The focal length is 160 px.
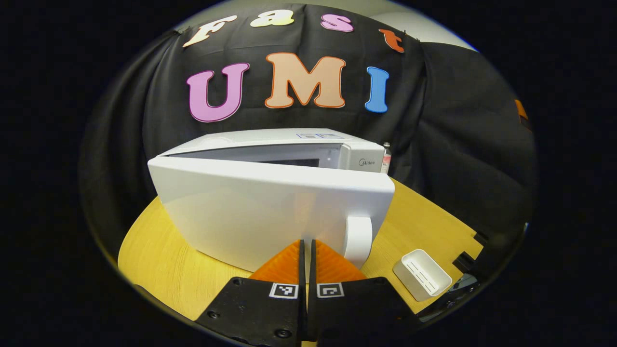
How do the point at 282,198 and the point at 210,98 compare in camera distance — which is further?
the point at 210,98

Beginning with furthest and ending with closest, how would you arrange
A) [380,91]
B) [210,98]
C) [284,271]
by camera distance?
1. [380,91]
2. [210,98]
3. [284,271]

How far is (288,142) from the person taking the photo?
210 mm

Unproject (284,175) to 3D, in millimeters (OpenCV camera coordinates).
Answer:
(-19, -1, 121)

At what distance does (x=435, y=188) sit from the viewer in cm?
79.4

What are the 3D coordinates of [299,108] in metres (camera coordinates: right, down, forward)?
(-0.038, -0.316, 0.571)

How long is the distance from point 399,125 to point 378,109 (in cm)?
16.5

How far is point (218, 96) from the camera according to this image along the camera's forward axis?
478mm

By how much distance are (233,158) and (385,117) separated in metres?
0.723

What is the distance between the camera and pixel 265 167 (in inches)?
5.08

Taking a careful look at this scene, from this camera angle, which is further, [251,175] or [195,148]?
[195,148]

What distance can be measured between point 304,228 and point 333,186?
2.24 inches

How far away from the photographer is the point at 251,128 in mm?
570

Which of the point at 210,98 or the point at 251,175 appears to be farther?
the point at 210,98

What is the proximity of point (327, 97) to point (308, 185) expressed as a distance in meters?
0.599

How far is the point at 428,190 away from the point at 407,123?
0.521 m

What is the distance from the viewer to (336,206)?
0.125 meters

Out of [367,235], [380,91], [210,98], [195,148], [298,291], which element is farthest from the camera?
[380,91]

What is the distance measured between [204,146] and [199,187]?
10.0 centimetres

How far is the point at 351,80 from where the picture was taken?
546mm

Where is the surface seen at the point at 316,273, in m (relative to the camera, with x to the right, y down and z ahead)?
(0.005, 0.073, 0.085)

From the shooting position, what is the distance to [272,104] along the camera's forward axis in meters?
0.542

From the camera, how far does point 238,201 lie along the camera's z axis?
0.435ft
